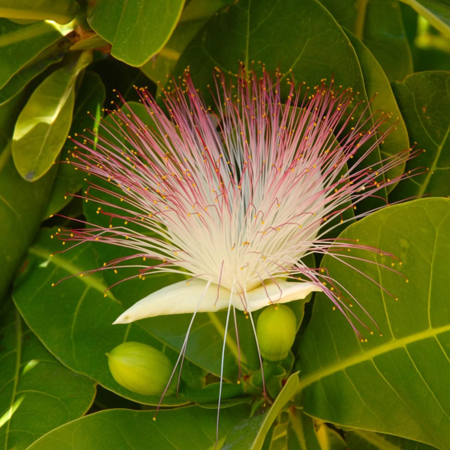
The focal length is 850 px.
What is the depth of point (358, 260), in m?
0.333
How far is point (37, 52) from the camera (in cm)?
37.3
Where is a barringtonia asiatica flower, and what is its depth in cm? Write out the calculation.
Pixel: (235, 191)
Edge pixels: (60, 234), (416, 150)
Apparent span = √((416 − 60)² + (234 − 150)²) = 366 px
Physical span ≈ 15.0 cm
Distance = focal length × physical span / apparent span = 850 × 15.0 / 366 = 34.8 cm
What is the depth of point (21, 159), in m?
0.387
